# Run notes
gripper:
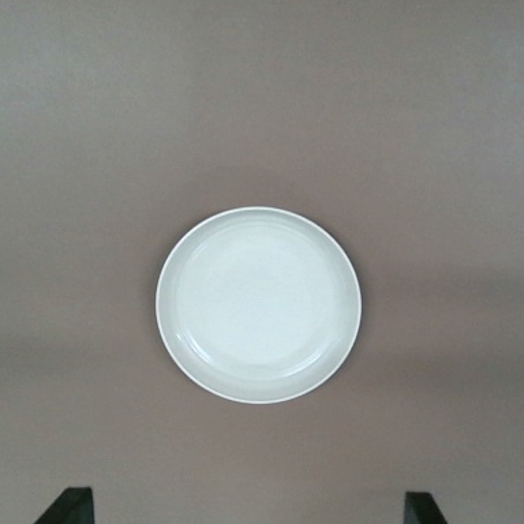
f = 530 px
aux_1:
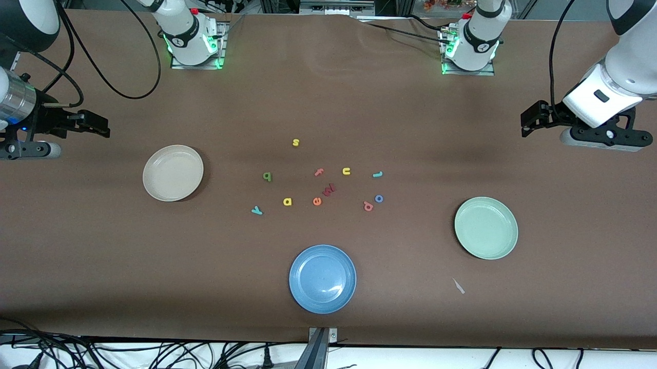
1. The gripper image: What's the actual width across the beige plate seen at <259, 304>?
19.9 cm
